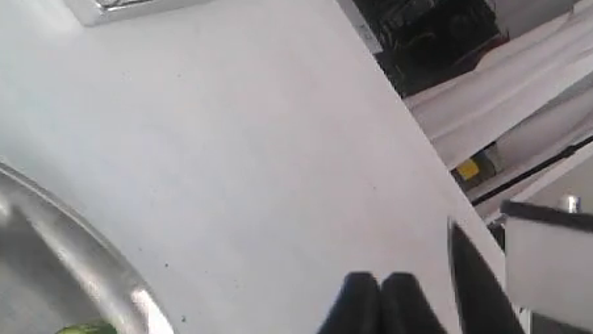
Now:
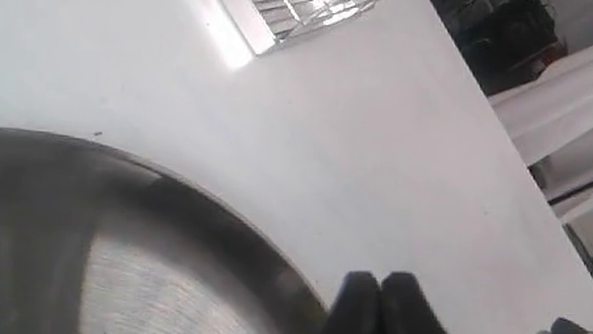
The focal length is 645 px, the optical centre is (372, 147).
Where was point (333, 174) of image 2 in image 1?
[175, 144]
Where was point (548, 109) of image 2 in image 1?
[486, 98]
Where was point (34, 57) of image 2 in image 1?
out of view
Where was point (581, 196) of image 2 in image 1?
[524, 182]
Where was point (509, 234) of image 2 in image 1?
[400, 208]
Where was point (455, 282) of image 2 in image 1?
[324, 251]
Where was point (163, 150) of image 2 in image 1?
out of view
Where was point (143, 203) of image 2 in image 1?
out of view
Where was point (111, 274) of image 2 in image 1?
out of view
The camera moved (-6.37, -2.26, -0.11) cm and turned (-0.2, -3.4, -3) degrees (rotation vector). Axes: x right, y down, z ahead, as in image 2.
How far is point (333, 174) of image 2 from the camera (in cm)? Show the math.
Match in image 1: (175, 144)
Lens distortion: small
Without the rotation = (175, 144) rotated by (0.2, 3.4, 3) degrees = (217, 133)
Parallax in x = 217 − 333 = -116 px
Pixels from centre = 217 − 372 = -155 px
Depth = (focal length × move right − pixels from centre × move ahead) / parallax = (645 × (-6.37) − (-155) × (-0.11)) / (-116) = (-4108.65 − 17.05) / (-116) = -4125.7 / (-116) = 35.6 cm
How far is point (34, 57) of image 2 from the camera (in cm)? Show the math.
Match in image 1: out of view, so can't triangulate
Estimated depth ≈ 22.7 cm
